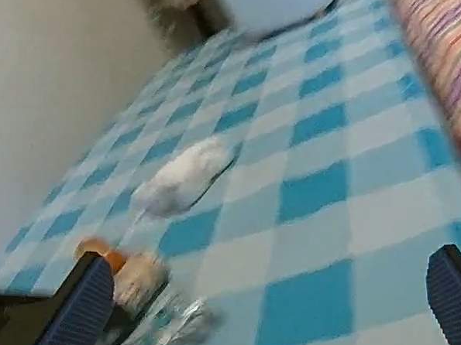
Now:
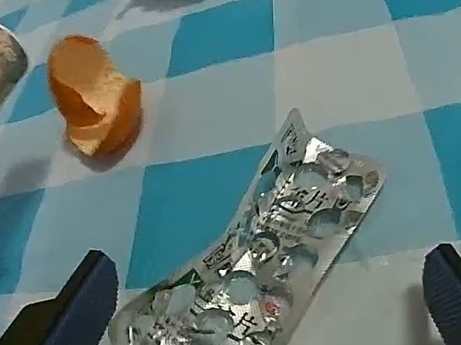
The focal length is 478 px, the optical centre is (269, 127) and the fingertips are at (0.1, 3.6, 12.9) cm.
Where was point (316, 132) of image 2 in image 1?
[208, 297]
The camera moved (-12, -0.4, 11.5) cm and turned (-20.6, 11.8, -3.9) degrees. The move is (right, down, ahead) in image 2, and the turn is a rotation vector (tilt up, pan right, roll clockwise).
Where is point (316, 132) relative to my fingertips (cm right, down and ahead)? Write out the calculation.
In image 1: (208, 297)
Lens distortion: small
Without the rotation = (208, 297) rotated by (20.6, -11.8, 3.9) degrees = (104, 114)
Parallax in x = 104 - 316 = -212 px
Pixels from centre = 104 - 269 = -165 px
Depth = (focal length * move right - pixels from centre * move ahead) / parallax = (478 * (-12) - (-165) * 11.5) / (-212) = (-5736 - (-1897.5)) / (-212) = -3838.5 / (-212) = 18.1 cm
Right of the camera = (x - centre x) * depth / focal length = (316 - 269) * 18.1 / 478 = 1.8 cm
Down from the camera = (y - centre y) * depth / focal length = (132 - 127) * 18.1 / 478 = 0.2 cm
Offset = (right, down, depth) - fingertips = (1.8, 0.2, 18.1) - (0.1, 3.6, 12.9) = (1.7, -3.4, 5.2) cm
Would the fingertips close on that exact spot? no
